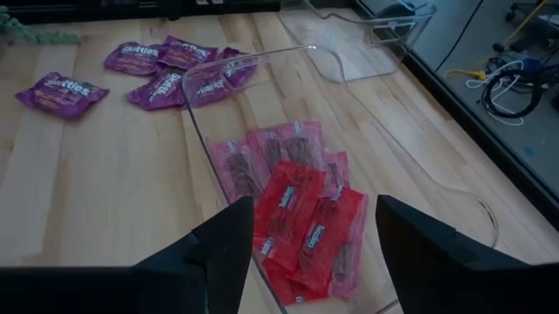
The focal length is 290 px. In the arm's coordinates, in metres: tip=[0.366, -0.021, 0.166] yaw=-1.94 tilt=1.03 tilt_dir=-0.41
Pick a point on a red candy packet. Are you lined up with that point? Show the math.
Red candy packet: at (284, 210)
Spot straight below the gripper: (278, 304)
Offset right in the image ≈ 0.003 m
Offset up in the image ≈ 0.081 m
Image right, in the arm's axes = (cos(yaw), sin(yaw)) = (cos(-1.94), sin(-1.94)) = (-0.361, -0.933)
Image up, in the arm's axes = (-sin(yaw), cos(yaw)) = (0.933, -0.361)
Move = offset right * image right + offset up * image up = 0.003 * (-0.361, -0.933) + 0.081 * (0.933, -0.361) = (0.074, -0.032) m
Target = tip + move = (0.366, -0.021) + (0.074, -0.032) = (0.440, -0.053) m
Length of the move = sqrt(0.074^2 + (-0.032)^2) = 0.081 m
Lined up (within 0.02 m)? 0.081 >= 0.02, so no
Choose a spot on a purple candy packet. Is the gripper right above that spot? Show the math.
Purple candy packet: at (160, 95)
Spot straight below the gripper: (278, 304)
Offset right in the image ≈ -0.164 m
Offset up in the image ≈ 0.251 m
Image right, in the arm's axes = (cos(yaw), sin(yaw)) = (cos(-1.94), sin(-1.94)) = (-0.361, -0.933)
Image up, in the arm's axes = (-sin(yaw), cos(yaw)) = (0.933, -0.361)
Move = offset right * image right + offset up * image up = -0.164 * (-0.361, -0.933) + 0.251 * (0.933, -0.361) = (0.293, 0.062) m
Target = tip + move = (0.366, -0.021) + (0.293, 0.062) = (0.659, 0.041) m
Length of the move = sqrt(0.293^2 + 0.062^2) = 0.299 m
Lined up (within 0.02 m)? 0.299 >= 0.02, so no
